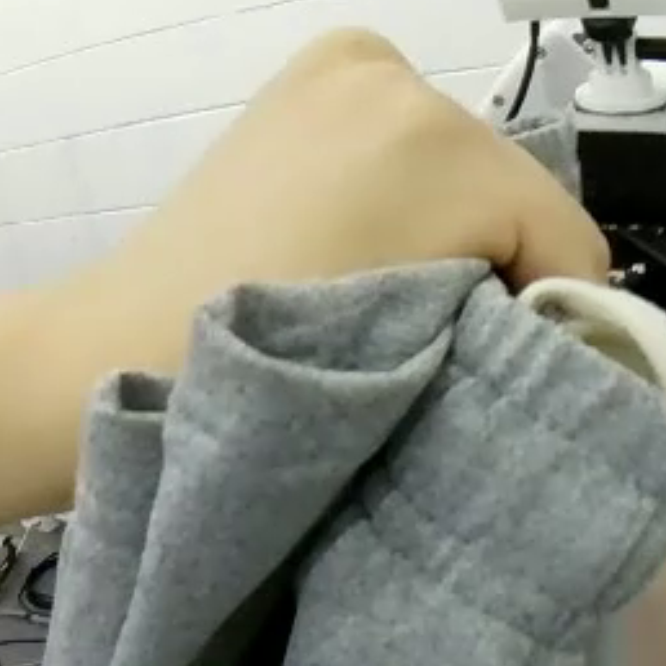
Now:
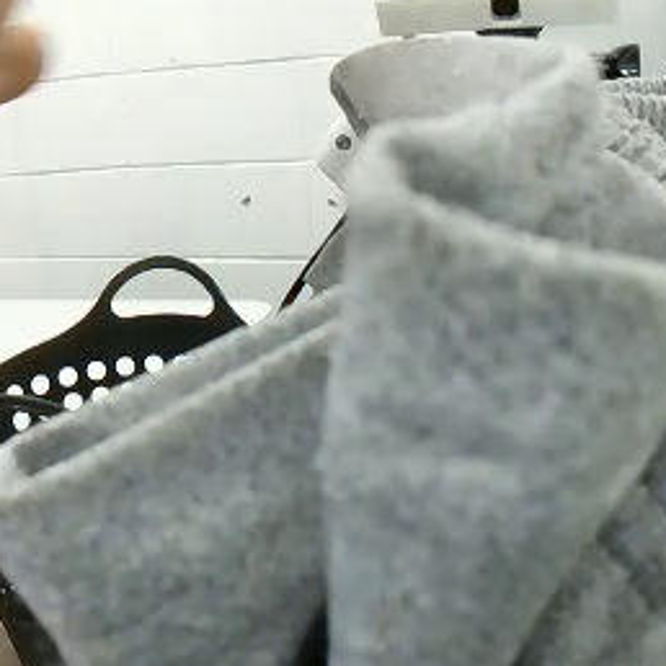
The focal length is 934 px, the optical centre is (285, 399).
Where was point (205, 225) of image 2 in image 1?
hidden
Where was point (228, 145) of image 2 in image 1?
hidden
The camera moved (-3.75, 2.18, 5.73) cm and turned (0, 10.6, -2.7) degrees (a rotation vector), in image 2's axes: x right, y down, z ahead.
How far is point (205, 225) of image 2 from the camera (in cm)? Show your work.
In image 1: hidden, so can't triangulate
Depth ~ 178.3 cm
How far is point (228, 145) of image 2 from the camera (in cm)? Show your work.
In image 1: hidden, so can't triangulate
Depth ~ 171.3 cm
